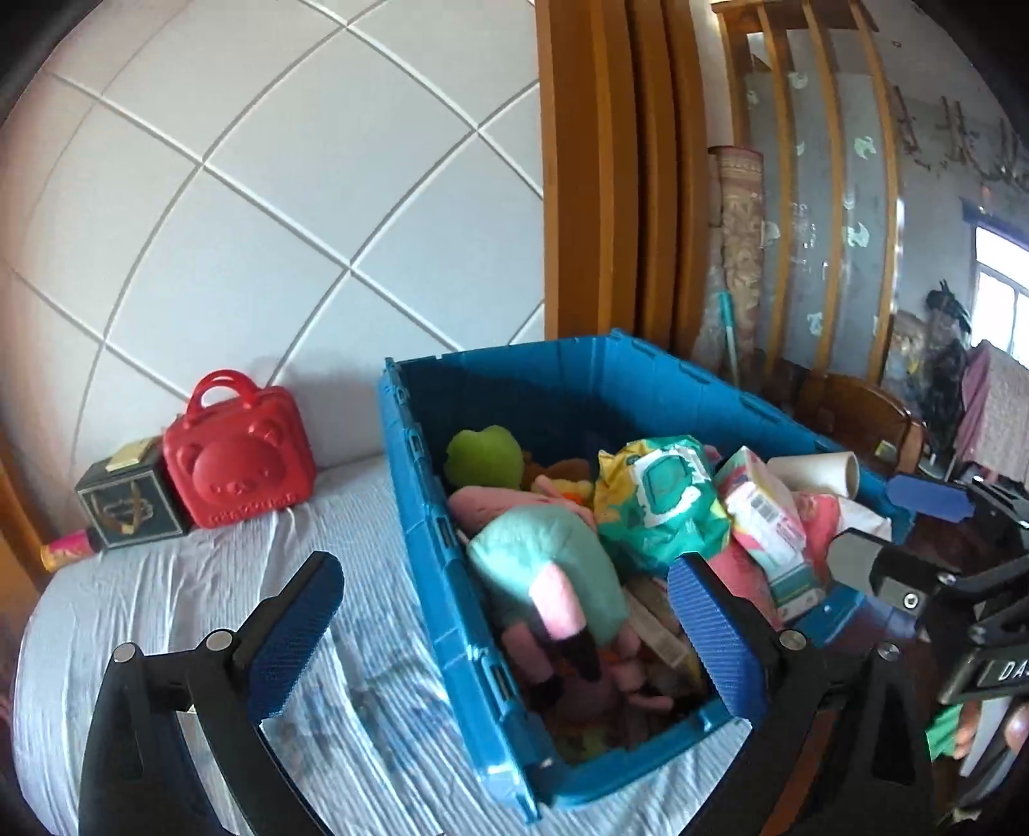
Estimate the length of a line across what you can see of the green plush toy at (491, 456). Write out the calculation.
Physical span ≈ 11.2 cm
Edges: (447, 455), (522, 457)
Apparent span = √((522 − 447)² + (457 − 455)²) = 75 px
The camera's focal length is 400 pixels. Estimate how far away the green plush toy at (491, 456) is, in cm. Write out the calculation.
Distance = focal length × physical span ÷ apparent span = 400 × 11.2 ÷ 75 = 59.7 cm
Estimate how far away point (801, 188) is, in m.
0.901
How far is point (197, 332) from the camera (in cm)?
61.2
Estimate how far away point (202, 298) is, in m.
0.590
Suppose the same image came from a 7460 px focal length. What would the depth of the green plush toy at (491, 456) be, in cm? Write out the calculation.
Distance = focal length × physical span ÷ apparent span = 7460 × 11.2 ÷ 75 = 1114.0 cm
